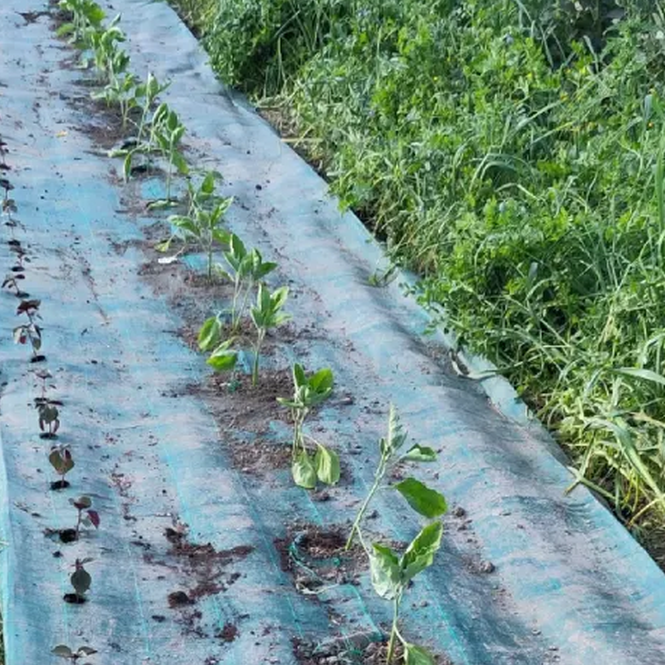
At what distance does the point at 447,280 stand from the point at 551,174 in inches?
21.2

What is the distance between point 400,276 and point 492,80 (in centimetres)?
86

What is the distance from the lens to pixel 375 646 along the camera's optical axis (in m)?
2.58

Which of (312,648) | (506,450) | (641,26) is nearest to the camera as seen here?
(312,648)

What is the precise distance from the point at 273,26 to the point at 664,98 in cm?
225

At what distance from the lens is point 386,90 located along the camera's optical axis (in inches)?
183

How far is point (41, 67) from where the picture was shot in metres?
6.34

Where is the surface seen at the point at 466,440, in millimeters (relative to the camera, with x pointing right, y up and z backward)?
(363, -294, -3247)

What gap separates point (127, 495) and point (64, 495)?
158mm

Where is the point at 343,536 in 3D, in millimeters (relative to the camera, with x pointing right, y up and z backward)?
(27, -506, -2948)

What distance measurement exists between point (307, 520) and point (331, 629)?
1.39 ft

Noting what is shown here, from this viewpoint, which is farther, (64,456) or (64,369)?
(64,369)

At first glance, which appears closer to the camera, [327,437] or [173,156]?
[327,437]

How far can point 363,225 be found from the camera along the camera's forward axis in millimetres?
4564

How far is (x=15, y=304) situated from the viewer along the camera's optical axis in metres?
3.91

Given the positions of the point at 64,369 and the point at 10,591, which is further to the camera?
the point at 64,369

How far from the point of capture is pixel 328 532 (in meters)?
2.96

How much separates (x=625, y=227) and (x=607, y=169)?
363mm

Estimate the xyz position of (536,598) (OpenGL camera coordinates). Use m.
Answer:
(0.47, -0.61, -2.74)

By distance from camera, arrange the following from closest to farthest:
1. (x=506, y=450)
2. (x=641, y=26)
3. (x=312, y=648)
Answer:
(x=312, y=648) → (x=506, y=450) → (x=641, y=26)

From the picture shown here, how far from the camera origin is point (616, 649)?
2.53m

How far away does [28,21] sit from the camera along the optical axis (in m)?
7.14

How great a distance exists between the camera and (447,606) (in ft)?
8.78
